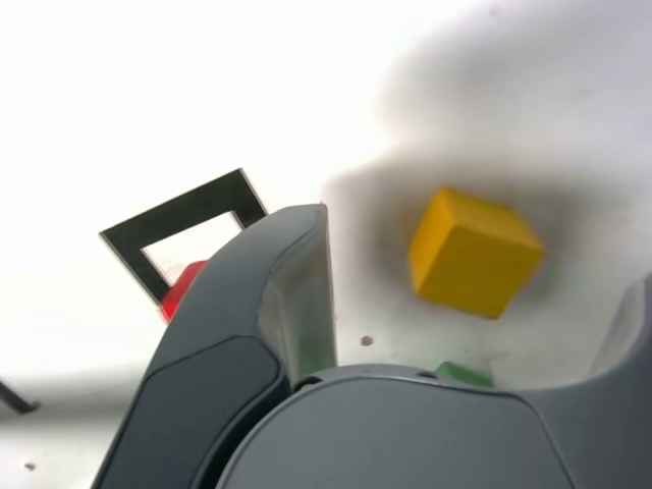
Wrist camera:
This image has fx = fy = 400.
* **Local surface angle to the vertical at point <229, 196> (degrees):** 89 degrees
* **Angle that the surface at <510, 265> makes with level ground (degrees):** 2 degrees
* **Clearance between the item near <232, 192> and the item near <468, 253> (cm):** 7.5 centimeters
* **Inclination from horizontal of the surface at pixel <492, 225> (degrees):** 89 degrees
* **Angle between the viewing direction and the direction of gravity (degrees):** 31 degrees
